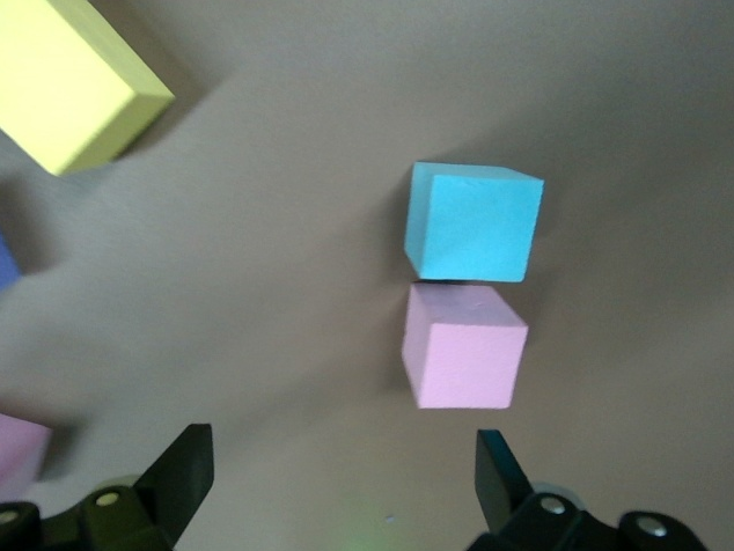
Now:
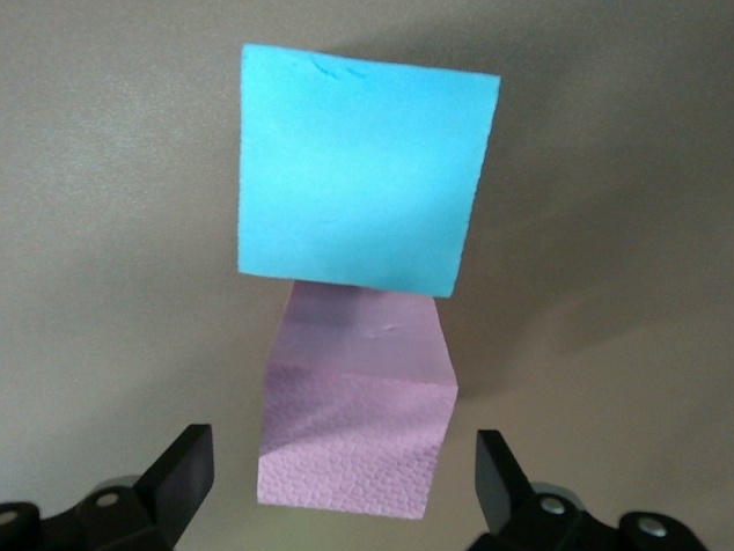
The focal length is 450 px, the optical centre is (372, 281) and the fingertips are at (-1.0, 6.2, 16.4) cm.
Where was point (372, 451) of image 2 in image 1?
[482, 366]
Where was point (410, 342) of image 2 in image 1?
[493, 310]
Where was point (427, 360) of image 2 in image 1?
[507, 317]
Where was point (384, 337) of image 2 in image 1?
[479, 308]
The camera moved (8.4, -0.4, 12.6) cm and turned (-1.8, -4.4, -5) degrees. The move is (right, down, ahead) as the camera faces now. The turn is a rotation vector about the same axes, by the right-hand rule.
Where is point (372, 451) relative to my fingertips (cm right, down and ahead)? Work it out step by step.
In image 1: (482, 366)
Lens distortion: small
Corrected for the turn = (482, 366) rotated by (1.8, 4.4, 5) degrees = (511, 364)
Parallax in x = 511 - 372 = 139 px
Pixels from centre = 511 - 372 = 139 px
Depth = (focal length * move right - pixels from centre * move ahead) / parallax = (450 * 8.4 - 139 * 12.6) / 139 = (3780 - 1751.4) / 139 = 2028.6 / 139 = 14.6 cm
Right of the camera = (x - centre x) * depth / focal length = (372 - 372) * 14.6 / 450 = 0.0 cm
Down from the camera = (y - centre y) * depth / focal length = (451 - 281) * 14.6 / 450 = 5.5 cm
Offset = (right, down, depth) - fingertips = (0.0, 5.5, 14.6) - (-1.0, 6.2, 16.4) = (1.0, -0.7, -1.8) cm
Between the fingers? yes
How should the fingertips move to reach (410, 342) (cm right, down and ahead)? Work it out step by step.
In image 1: (493, 310)
Lens distortion: small
Corrected for the turn = (493, 310) rotated by (1.8, 4.4, 5) degrees = (528, 309)
Parallax in x = 528 - 410 = 118 px
Pixels from centre = 528 - 372 = 156 px
Depth = (focal length * move right - pixels from centre * move ahead) / parallax = (450 * 8.4 - 156 * 12.6) / 118 = (3780 - 1965.6) / 118 = 1814.4 / 118 = 15.4 cm
Right of the camera = (x - centre x) * depth / focal length = (410 - 372) * 15.4 / 450 = 1.3 cm
Down from the camera = (y - centre y) * depth / focal length = (342 - 281) * 15.4 / 450 = 2.1 cm
Offset = (right, down, depth) - fingertips = (1.3, 2.1, 15.4) - (-1.0, 6.2, 16.4) = (2.3, -4.1, -1.0) cm
Between the fingers? no
